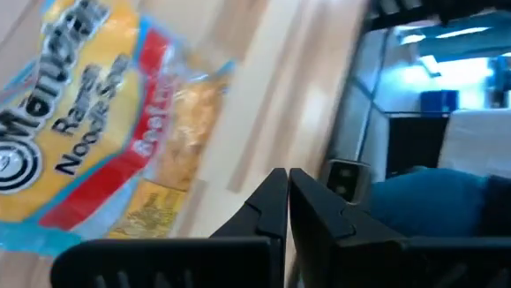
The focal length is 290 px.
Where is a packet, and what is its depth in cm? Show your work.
Position in the image: (78, 154)
Endpoints: (26, 250), (159, 27)
Apparent span = √((159 − 26)² + (250 − 27)²) = 260 px
Real span ≈ 14.1 cm
Distance = focal length × real span ÷ apparent span = 290 × 14.1 ÷ 260 = 15.7 cm
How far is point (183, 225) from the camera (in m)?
0.201
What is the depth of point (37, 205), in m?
0.141
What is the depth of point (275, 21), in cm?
25.9
